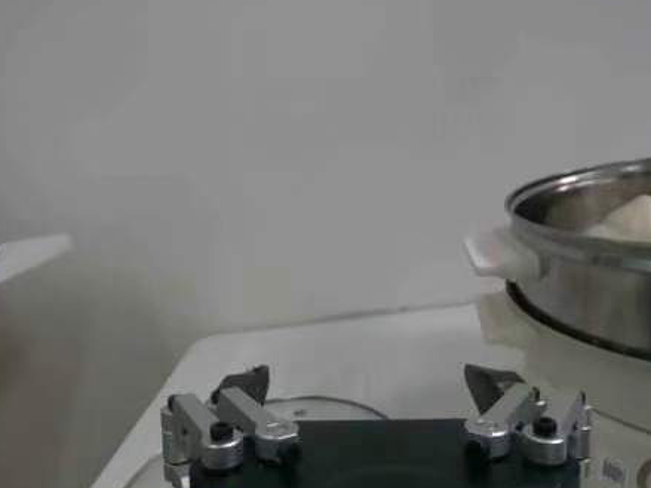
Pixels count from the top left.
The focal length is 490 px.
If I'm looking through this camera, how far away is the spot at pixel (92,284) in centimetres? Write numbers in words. Seventy-eight centimetres
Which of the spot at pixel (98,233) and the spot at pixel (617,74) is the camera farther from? The spot at pixel (98,233)
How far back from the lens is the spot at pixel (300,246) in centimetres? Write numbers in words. Seventy-four centimetres
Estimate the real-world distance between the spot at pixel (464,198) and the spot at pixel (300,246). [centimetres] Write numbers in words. Twenty-five centimetres
